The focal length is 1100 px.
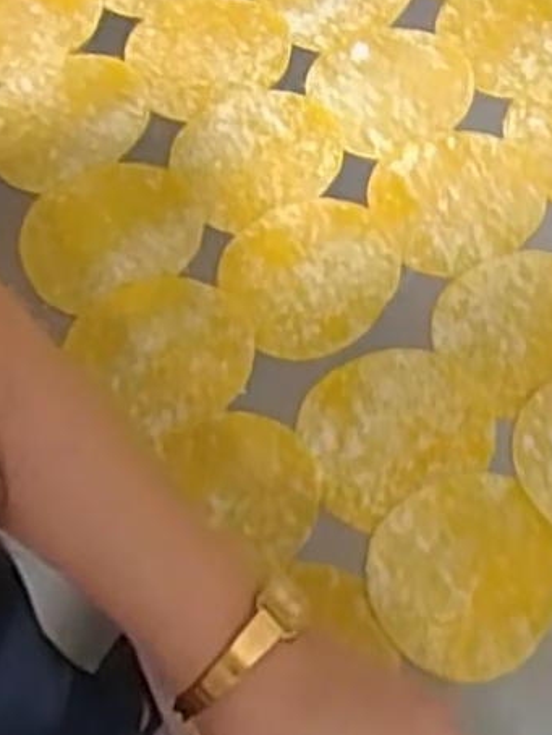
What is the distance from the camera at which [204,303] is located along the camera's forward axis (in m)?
0.54

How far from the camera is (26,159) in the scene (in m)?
0.57

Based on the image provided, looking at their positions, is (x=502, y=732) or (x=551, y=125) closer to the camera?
(x=502, y=732)

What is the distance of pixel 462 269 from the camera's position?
53.1 centimetres

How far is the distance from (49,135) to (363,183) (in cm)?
16.7

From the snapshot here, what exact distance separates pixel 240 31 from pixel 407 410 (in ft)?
0.77

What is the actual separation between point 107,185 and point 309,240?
0.11 metres

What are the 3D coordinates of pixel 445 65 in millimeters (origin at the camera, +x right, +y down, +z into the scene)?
(91, -163, 574)

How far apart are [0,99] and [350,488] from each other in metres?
0.28

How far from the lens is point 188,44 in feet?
1.94

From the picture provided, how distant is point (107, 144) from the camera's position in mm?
575

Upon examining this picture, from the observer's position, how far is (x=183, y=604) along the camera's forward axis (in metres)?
0.41

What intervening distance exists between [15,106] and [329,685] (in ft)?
1.12

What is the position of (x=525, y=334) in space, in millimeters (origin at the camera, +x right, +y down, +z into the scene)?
(118, -15, 519)

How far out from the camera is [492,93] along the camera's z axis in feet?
1.85

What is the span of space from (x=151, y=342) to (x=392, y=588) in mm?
160

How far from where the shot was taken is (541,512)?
0.49 meters

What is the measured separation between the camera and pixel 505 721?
46.7cm

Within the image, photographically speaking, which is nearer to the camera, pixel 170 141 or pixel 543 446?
pixel 543 446

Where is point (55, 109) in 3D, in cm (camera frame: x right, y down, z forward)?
(-11.6, -13.7, 58.6)
